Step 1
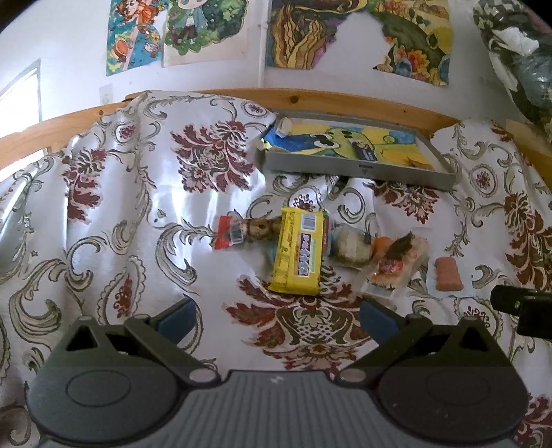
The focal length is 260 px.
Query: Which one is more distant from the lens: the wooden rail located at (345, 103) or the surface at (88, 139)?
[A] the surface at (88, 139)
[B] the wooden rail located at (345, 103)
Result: B
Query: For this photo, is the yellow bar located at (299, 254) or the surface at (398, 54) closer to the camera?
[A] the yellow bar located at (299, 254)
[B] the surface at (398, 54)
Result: A
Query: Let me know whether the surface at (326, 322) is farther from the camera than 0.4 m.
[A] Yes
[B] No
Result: B
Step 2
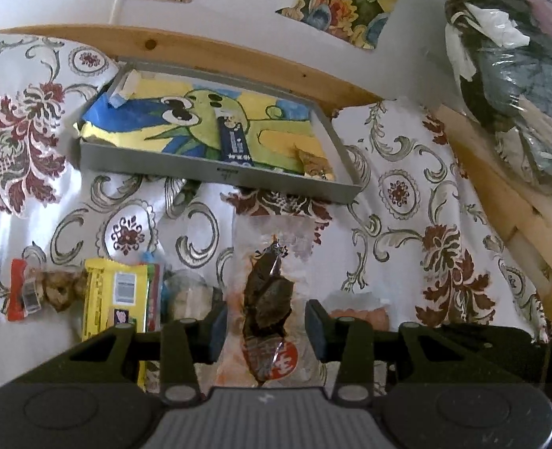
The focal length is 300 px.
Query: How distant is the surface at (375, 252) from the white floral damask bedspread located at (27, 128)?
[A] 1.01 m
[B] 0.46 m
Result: B
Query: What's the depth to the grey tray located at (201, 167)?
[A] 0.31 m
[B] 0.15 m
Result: A
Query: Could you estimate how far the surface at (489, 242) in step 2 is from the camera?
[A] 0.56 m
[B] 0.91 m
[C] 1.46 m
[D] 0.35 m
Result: D
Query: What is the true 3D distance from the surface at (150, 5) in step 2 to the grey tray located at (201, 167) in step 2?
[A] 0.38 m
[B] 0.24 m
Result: A
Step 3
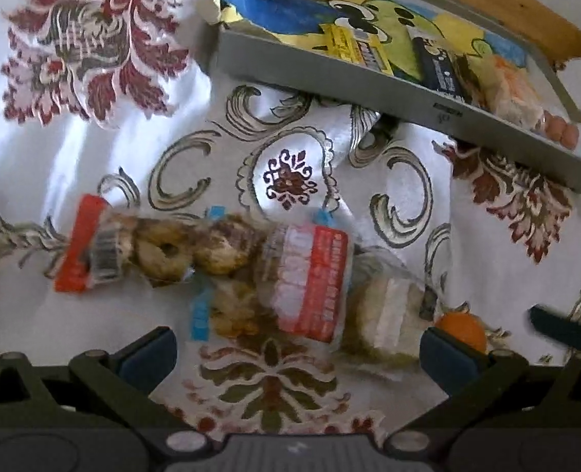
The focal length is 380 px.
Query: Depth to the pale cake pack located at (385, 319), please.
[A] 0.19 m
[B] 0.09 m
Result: A
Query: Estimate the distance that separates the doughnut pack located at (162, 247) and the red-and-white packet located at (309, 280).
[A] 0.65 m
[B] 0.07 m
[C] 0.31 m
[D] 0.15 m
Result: B
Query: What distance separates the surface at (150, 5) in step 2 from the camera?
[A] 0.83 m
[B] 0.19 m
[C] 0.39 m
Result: C
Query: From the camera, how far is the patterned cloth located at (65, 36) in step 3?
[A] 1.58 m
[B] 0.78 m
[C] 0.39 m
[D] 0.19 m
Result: D
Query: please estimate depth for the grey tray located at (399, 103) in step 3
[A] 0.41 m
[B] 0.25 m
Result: B
